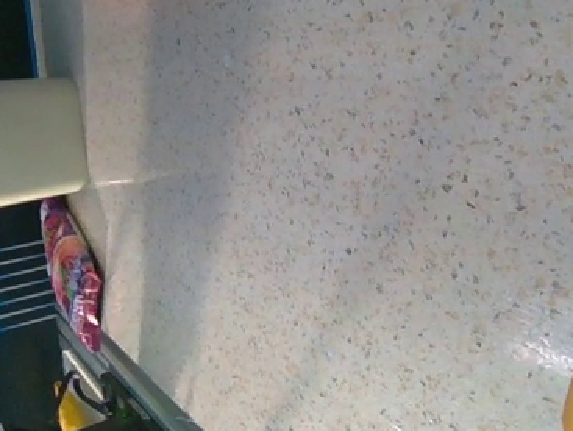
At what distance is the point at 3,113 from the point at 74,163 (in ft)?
0.27

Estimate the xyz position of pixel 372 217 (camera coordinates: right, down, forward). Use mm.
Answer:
(38, 1, 277)

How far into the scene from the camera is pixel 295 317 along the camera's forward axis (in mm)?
345

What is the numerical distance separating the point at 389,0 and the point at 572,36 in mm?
79

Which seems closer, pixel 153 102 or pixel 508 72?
pixel 508 72

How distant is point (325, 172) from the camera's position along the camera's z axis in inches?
11.75

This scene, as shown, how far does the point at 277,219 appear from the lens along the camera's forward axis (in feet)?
1.12

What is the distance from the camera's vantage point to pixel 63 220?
666mm

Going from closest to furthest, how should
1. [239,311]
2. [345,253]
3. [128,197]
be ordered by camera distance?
[345,253] → [239,311] → [128,197]

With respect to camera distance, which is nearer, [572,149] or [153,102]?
[572,149]

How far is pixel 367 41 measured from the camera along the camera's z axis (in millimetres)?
258

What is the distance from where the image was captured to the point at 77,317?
651 mm

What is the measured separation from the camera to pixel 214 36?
359mm

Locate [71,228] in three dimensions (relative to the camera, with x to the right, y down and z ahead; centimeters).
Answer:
(-23.6, 1.4, 65.8)

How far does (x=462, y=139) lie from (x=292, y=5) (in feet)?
0.38

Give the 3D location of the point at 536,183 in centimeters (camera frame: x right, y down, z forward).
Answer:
(8.3, -1.1, 20.8)

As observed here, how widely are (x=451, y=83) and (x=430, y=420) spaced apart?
145 millimetres

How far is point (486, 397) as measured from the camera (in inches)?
9.64

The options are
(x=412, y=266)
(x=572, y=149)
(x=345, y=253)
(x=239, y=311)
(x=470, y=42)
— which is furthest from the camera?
(x=239, y=311)

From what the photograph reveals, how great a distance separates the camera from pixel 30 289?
82.5 centimetres

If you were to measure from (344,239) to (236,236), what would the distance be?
0.10 meters

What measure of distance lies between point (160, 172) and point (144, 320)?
0.16 m

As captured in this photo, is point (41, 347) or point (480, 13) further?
point (41, 347)
